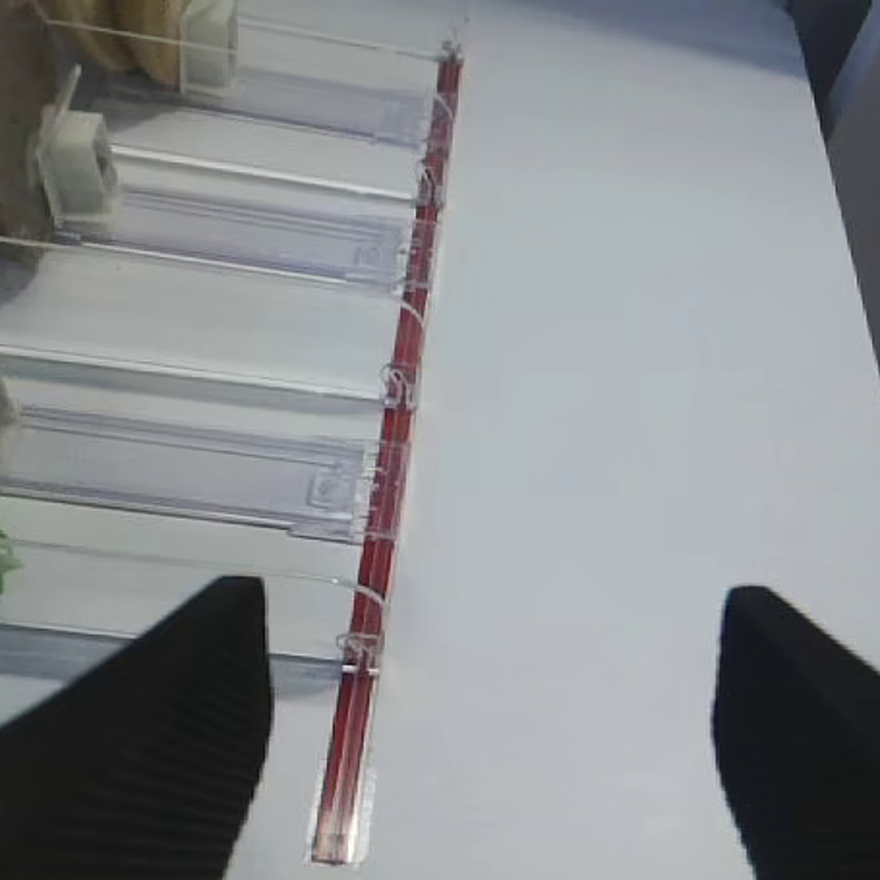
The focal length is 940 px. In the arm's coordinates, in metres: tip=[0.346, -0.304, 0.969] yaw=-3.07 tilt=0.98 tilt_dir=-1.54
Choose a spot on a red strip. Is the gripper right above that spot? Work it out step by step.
Red strip: pixel (339, 811)
Where the gripper would land: (455, 877)
Offset right in the picture ≈ -0.034 m
Offset up in the picture ≈ 0.016 m
Picture right, in the arm's axes = (cos(yaw), sin(yaw)) = (cos(-3.07), sin(-3.07)) = (-0.997, -0.072)
Picture up, in the arm's axes = (-sin(yaw), cos(yaw)) = (0.072, -0.997)
Move = offset right * picture right + offset up * picture up = -0.034 * (-0.997, -0.072) + 0.016 * (0.072, -0.997) = (0.035, -0.014) m
Target = tip + move = (0.346, -0.304) + (0.035, -0.014) = (0.381, -0.318) m
Distance to move = sqrt(0.035^2 + (-0.014)^2) = 0.038 m
Lined up (within 0.02 m)? 0.038 >= 0.02, so no
